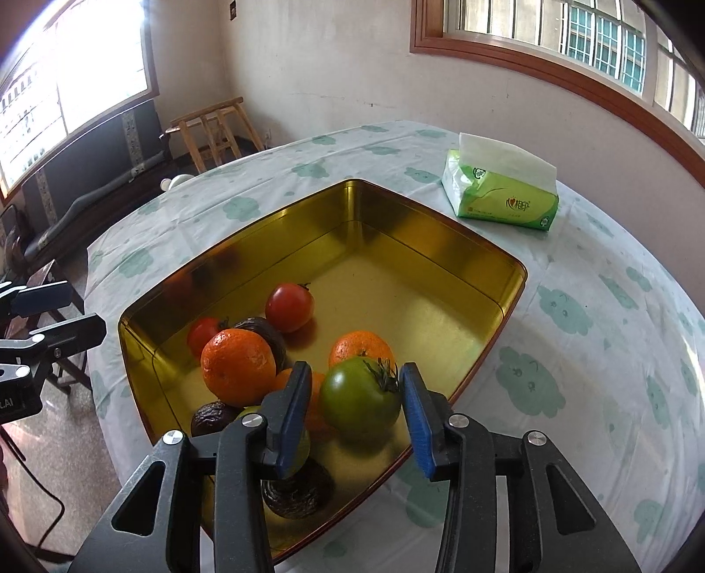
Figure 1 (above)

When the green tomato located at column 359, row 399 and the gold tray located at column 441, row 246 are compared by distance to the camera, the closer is the green tomato.
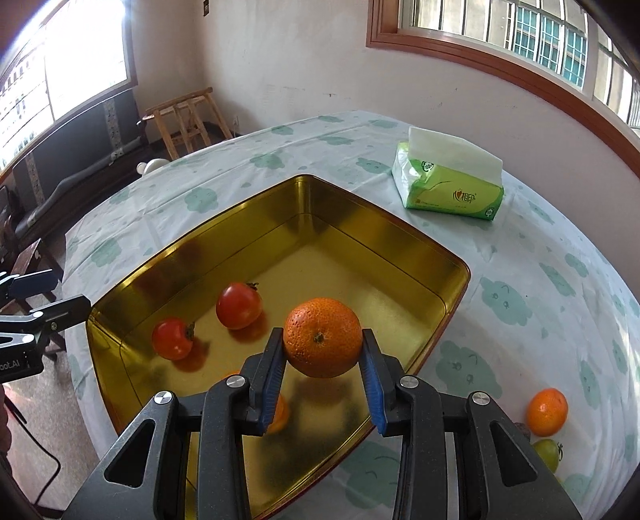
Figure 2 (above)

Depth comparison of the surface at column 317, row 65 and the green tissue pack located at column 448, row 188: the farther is the surface at column 317, row 65.
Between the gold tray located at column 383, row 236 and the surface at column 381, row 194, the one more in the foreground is the gold tray located at column 383, row 236.
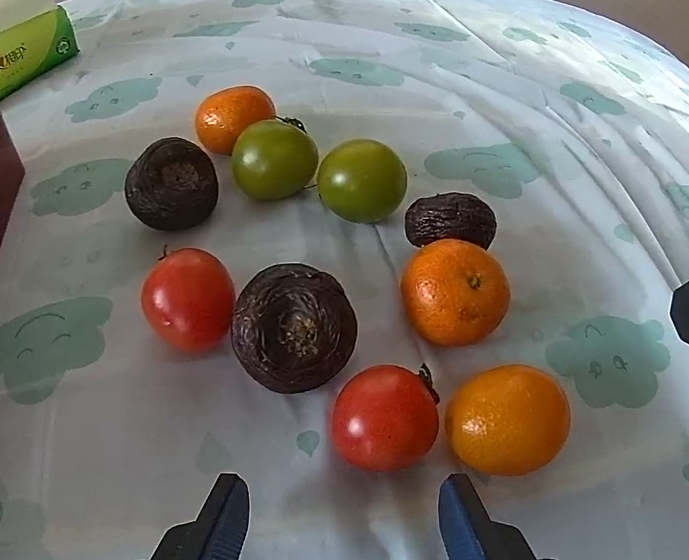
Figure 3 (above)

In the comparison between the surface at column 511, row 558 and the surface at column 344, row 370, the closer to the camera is the surface at column 511, row 558.
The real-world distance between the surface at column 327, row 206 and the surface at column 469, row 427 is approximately eleven centimetres.
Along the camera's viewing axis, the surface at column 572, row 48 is forty-two centimetres out.
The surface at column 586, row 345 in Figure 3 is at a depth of seventeen centimetres.
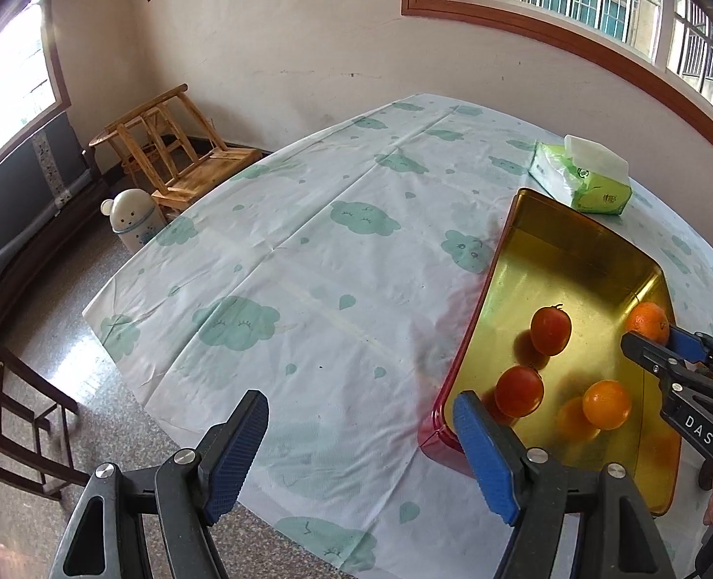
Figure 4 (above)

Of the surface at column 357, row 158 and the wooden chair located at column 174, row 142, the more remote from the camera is the wooden chair located at column 174, row 142.
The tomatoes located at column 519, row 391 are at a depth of fifteen centimetres.
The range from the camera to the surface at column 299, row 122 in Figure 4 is one hundred twenty-one centimetres.
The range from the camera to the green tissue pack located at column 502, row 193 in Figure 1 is twenty-five centimetres.
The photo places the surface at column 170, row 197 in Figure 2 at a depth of twenty-nine centimetres.
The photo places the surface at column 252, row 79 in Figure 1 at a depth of one hundred forty-eight centimetres.
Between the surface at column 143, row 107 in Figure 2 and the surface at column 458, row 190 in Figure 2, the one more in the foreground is the surface at column 458, row 190 in Figure 2.
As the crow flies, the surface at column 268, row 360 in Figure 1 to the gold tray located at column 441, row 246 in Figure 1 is sixteen centimetres.
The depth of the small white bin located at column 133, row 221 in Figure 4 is ninety-nine centimetres.
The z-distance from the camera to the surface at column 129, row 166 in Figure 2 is one hundred forty-one centimetres.
